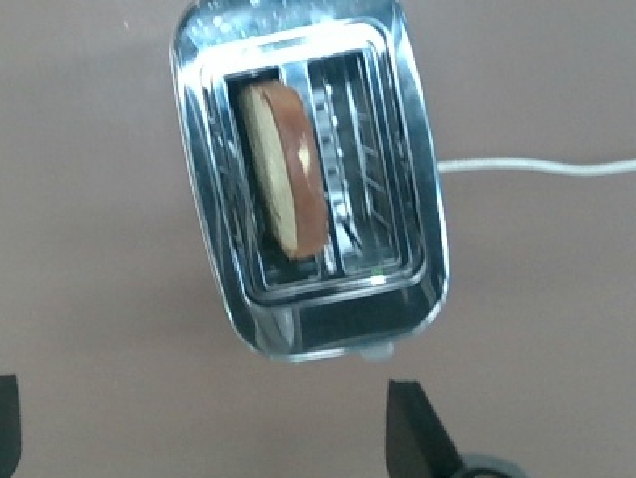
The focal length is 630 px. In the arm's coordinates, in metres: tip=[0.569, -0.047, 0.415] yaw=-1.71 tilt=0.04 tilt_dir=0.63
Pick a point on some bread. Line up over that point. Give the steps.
Bread: at (281, 136)
Where the gripper would land: (241, 227)
Offset right in the picture ≈ 0.025 m
Offset up in the picture ≈ 0.061 m
Picture right, in the arm's axes = (cos(yaw), sin(yaw)) = (cos(-1.71), sin(-1.71)) = (-0.139, -0.990)
Picture up, in the arm's axes = (-sin(yaw), cos(yaw)) = (0.990, -0.139)
Move = offset right × picture right + offset up × picture up = 0.025 × (-0.139, -0.990) + 0.061 × (0.990, -0.139) = (0.057, -0.033) m
New position = tip + move = (0.569, -0.047) + (0.057, -0.033) = (0.626, -0.080) m
Length of the move = √(0.057² + (-0.033)²) = 0.066 m
Lined up to begin with (within 0.02 m)? 0.066 ≥ 0.02, so no
